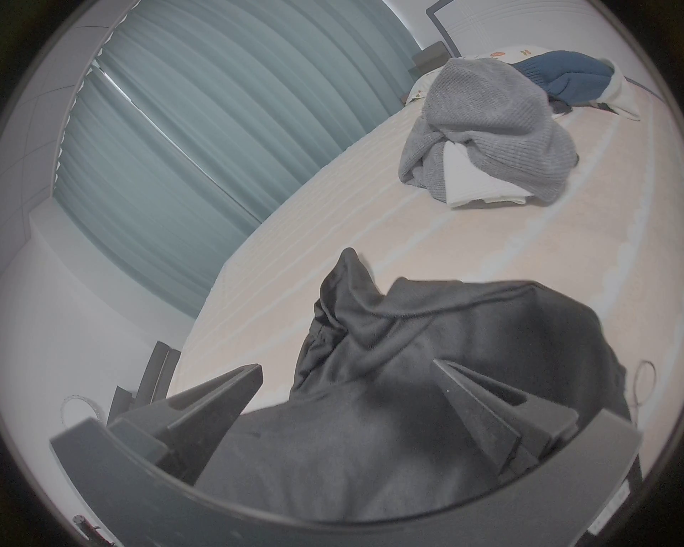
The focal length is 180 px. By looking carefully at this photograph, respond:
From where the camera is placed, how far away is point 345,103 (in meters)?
0.91

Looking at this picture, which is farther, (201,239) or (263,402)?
(201,239)

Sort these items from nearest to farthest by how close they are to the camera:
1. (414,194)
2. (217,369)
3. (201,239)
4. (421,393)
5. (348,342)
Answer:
(421,393), (348,342), (414,194), (217,369), (201,239)

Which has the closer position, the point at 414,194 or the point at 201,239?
the point at 414,194

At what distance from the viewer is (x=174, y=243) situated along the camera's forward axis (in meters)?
1.29

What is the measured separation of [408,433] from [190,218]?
177.1 cm

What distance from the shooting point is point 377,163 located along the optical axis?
1.312 ft

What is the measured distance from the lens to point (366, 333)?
137mm

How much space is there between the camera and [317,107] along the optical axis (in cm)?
90.4

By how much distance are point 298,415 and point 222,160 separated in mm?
1466

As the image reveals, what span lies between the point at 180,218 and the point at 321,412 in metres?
1.77

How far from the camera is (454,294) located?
4.20 inches

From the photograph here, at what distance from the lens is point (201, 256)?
1425 mm

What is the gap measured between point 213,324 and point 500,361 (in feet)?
2.18

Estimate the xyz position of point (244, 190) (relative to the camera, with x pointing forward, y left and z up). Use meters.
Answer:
(1.155, 0.694, 0.594)

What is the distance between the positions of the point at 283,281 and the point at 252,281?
18.7 cm

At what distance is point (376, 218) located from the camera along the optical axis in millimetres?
256

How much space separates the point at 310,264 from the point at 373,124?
1.24 meters

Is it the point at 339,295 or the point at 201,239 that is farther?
the point at 201,239

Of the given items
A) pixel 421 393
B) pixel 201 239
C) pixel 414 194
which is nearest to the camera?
pixel 421 393

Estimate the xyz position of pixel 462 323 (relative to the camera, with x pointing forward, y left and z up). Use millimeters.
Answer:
(100, -75, -31)

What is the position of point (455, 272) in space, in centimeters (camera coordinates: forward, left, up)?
(13.4, -9.2, 0.1)

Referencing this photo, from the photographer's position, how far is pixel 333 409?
0.386 feet
